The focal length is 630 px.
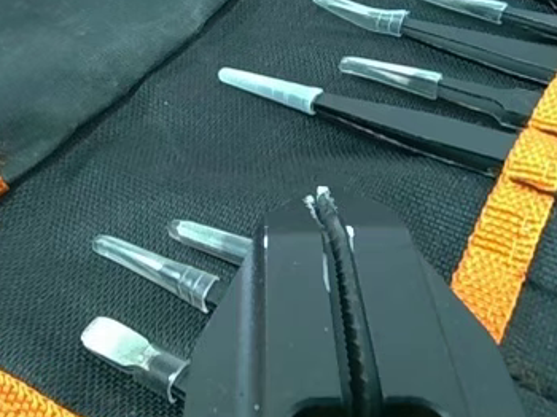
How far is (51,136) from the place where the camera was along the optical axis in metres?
0.13

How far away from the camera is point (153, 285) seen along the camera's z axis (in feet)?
0.36

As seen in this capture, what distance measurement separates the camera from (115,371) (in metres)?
0.10

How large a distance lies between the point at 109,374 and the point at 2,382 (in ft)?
0.05

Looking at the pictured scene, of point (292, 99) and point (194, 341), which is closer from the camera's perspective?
point (194, 341)

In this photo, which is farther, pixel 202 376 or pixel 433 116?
pixel 433 116

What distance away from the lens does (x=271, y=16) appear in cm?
15.8

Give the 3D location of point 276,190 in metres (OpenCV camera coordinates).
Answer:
(-0.001, -0.004, 0.121)

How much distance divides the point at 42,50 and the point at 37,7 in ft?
0.04

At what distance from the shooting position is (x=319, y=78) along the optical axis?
0.14m

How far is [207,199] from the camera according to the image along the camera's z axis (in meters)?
0.12

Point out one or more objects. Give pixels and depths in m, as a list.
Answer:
- tool roll [228, 96]: 0.141 m

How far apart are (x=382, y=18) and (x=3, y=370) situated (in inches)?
4.23

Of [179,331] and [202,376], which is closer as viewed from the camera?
[202,376]

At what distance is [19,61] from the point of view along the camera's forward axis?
0.433ft

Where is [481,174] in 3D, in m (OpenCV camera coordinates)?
(0.037, -0.006, 0.117)

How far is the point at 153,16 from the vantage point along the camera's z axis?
15.0cm
